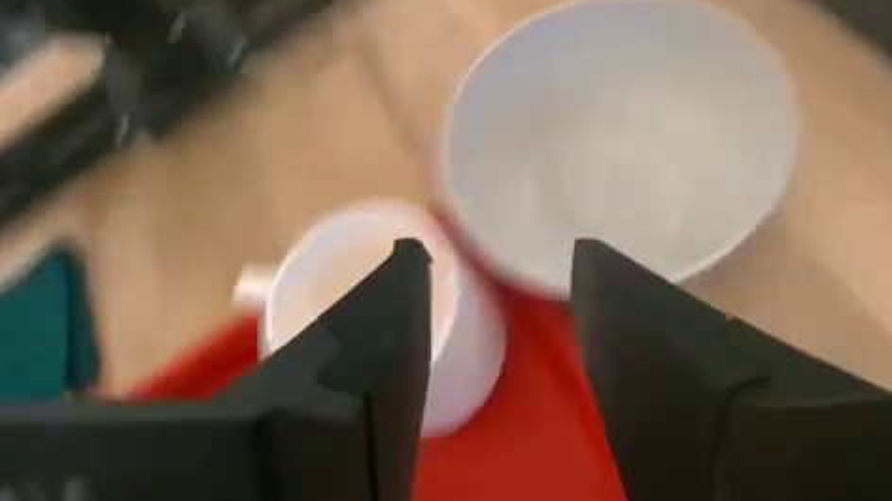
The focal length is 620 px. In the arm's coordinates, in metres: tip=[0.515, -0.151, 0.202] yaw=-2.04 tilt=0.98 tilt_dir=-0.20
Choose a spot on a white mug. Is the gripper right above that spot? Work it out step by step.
White mug: pixel (343, 248)
Spot straight below the gripper: (644, 446)
Gap right in the image ~ -0.104 m
Gap up in the image ~ 0.071 m
Image right, in the arm's axes = (cos(yaw), sin(yaw)) = (cos(-2.04), sin(-2.04)) = (-0.452, -0.892)
Image up, in the arm's axes = (-sin(yaw), cos(yaw)) = (0.892, -0.452)
Move = gap right * image right + gap up * image up = -0.104 * (-0.452, -0.892) + 0.071 * (0.892, -0.452) = (0.110, 0.061) m
Target = tip + move = (0.515, -0.151) + (0.110, 0.061) = (0.625, -0.090) m
Length of the move = sqrt(0.110**2 + 0.061**2) = 0.126 m
Lined up (within 0.02 m)? 0.126 >= 0.02, so no
